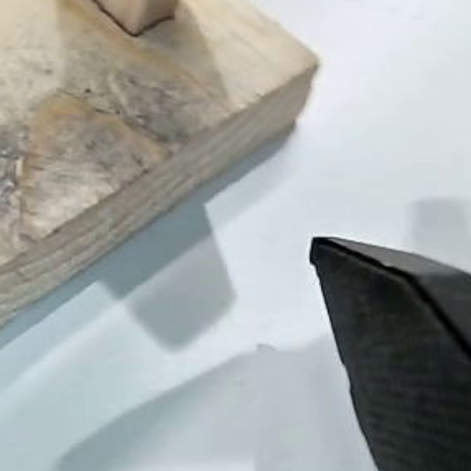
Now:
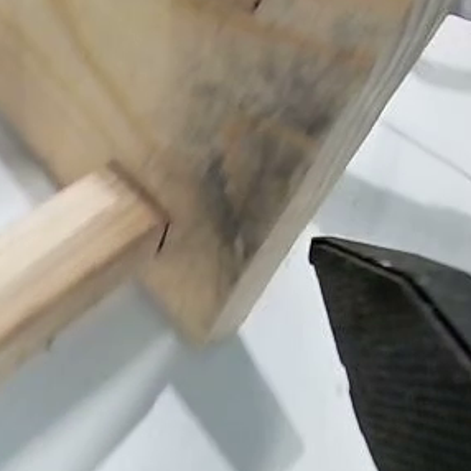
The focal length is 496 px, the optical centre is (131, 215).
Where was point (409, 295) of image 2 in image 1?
on the gripper
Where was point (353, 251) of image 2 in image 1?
on the gripper
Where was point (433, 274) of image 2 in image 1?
on the gripper
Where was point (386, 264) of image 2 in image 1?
on the gripper
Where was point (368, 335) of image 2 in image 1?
on the gripper
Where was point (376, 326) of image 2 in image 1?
on the gripper
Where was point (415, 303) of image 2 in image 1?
on the gripper
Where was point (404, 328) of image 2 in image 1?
on the gripper
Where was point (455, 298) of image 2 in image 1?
on the gripper
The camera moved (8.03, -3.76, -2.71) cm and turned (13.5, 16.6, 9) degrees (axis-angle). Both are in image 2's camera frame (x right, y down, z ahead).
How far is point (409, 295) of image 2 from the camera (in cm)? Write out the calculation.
Match in image 1: it moves with the camera, so can't triangulate
Depth ≈ 6.7 cm
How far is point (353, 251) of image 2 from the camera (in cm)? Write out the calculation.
Match in image 1: it moves with the camera, so can't triangulate
Depth ≈ 8.4 cm
